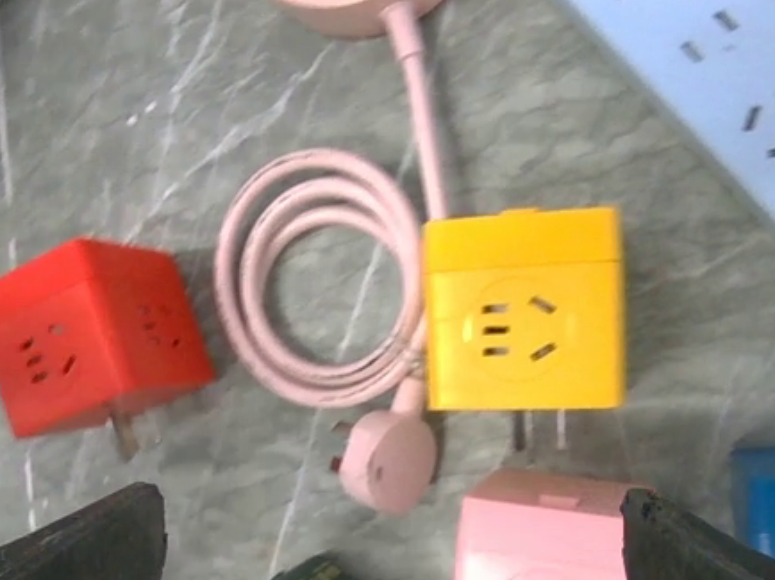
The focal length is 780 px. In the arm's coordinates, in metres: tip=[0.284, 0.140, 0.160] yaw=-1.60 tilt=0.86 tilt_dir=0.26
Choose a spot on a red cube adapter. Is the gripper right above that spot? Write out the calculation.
Red cube adapter: pixel (91, 343)
Going straight down, the gripper lands at: (520, 437)
Gap right in the picture: about -0.146 m
Gap up in the picture: about 0.033 m
Picture right, in the arm's axes = (cos(yaw), sin(yaw)) = (cos(-1.60), sin(-1.60)) = (-0.029, -1.000)
Picture up, in the arm's axes = (-sin(yaw), cos(yaw)) = (1.000, -0.029)
Move = gap right * picture right + gap up * picture up = -0.146 * (-0.029, -1.000) + 0.033 * (1.000, -0.029) = (0.037, 0.145) m
Goal = tip + move = (0.284, 0.140) + (0.037, 0.145) = (0.321, 0.285) m
Distance to move = sqrt(0.037^2 + 0.145^2) = 0.150 m
Lined up (within 0.02 m)? 0.150 >= 0.02, so no
